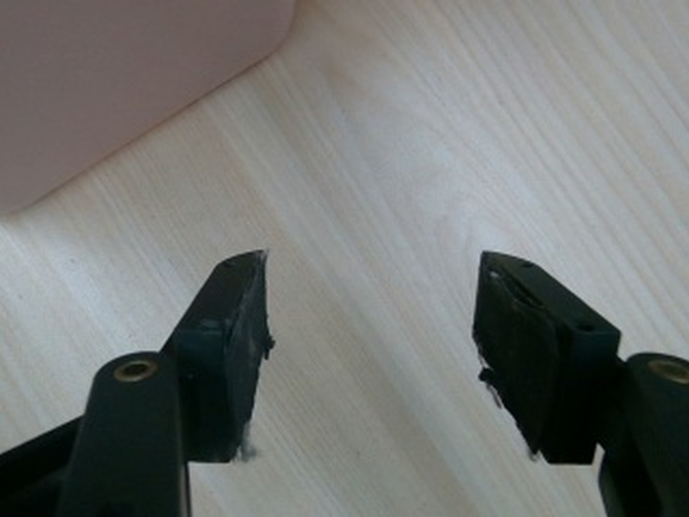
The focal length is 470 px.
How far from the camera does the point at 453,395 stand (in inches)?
7.62

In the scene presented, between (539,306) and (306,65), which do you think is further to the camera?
(306,65)

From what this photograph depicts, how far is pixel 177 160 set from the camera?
0.598 ft

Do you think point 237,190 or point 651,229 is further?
point 651,229

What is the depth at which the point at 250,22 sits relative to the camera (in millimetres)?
155

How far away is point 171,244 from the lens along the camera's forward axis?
0.18m

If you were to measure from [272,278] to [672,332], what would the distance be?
0.18m

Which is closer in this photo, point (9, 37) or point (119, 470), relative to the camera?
point (119, 470)

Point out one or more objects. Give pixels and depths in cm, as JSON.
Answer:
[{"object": "open pink plastic box", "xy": [59, 95], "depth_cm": 12.3}]

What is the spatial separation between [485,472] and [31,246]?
0.655 ft

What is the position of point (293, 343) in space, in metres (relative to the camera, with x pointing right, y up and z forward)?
(-0.020, -0.034, 0.185)

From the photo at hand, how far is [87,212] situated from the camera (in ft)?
0.57

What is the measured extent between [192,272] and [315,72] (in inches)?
3.79

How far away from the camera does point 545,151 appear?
0.683 feet

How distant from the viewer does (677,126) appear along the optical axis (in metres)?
0.22

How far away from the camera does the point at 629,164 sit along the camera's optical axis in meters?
0.21

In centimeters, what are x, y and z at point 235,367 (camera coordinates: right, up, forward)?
(-1.8, -1.8, 7.7)

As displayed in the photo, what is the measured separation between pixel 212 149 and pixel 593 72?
0.17 m
